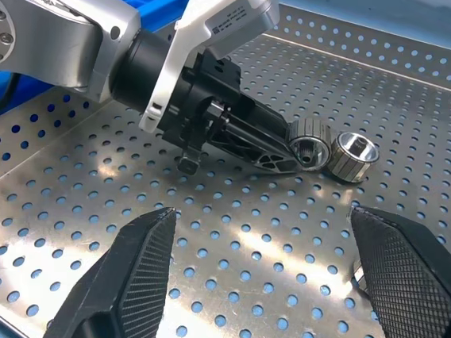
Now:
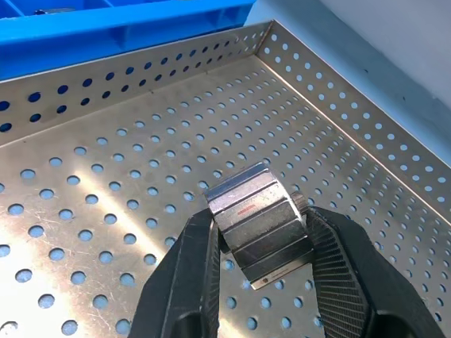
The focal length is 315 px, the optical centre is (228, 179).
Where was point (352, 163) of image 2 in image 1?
[349, 73]
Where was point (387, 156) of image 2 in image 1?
[377, 59]
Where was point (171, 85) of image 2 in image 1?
hidden
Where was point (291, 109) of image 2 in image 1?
[288, 54]
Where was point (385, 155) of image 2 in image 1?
[376, 59]
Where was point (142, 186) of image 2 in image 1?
hidden
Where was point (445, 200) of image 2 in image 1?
[439, 73]
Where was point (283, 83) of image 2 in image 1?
[277, 39]
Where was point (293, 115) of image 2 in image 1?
[290, 57]
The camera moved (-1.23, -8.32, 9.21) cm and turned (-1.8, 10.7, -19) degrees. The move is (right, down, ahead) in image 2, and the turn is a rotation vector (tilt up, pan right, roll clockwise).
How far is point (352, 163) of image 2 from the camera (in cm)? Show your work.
Same point in image 1: (349, 73)
Lens distortion: small
Corrected for the turn = (349, 73) rotated by (1.8, -10.7, 19) degrees = (314, 102)
Shift in y = 102 - 163 = -61 px
Pixels from centre = 102 - 179 = -77 px
Depth = (focal length * move down - pixels from centre * move ahead) / shift = (315 * (-8.32) - (-77) * 9.21) / (-61) = (-2620.8 - (-709.17)) / (-61) = -1911.63 / (-61) = 31.3 cm
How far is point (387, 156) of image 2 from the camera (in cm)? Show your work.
Same point in image 1: (377, 59)
Lens distortion: small
Corrected for the turn = (377, 59) rotated by (1.8, -10.7, 19) degrees = (342, 100)
Shift in y = 100 - 156 = -56 px
Pixels from centre = 100 - 179 = -79 px
Depth = (focal length * move down - pixels from centre * move ahead) / shift = (315 * (-8.32) - (-79) * 9.21) / (-56) = (-2620.8 - (-727.59)) / (-56) = -1893.21 / (-56) = 33.8 cm
